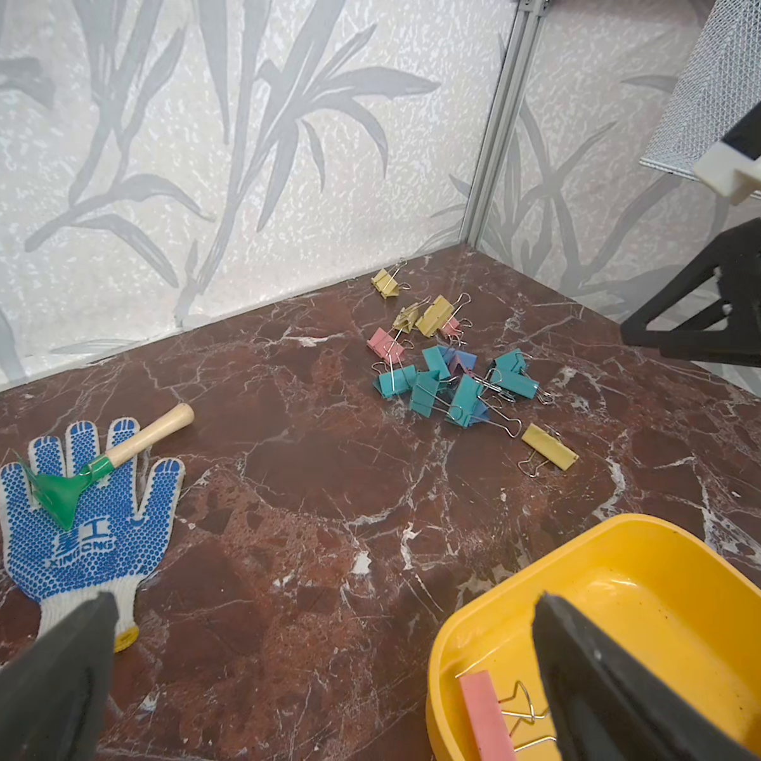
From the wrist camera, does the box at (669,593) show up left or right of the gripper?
right
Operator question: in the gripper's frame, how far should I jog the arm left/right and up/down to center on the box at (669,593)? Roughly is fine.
right 0.27 m / down 0.20 m
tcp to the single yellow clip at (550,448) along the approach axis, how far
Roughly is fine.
0.31 m
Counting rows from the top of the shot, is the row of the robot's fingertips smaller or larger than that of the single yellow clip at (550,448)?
larger
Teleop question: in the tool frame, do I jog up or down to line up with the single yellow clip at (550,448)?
down
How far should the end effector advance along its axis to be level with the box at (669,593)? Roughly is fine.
0.16 m
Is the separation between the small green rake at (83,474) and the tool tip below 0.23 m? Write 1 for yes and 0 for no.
0
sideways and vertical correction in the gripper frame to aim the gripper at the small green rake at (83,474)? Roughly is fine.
left 0.22 m / down 0.16 m
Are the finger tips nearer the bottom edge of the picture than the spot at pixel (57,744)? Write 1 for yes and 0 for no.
0
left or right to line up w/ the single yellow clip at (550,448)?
right
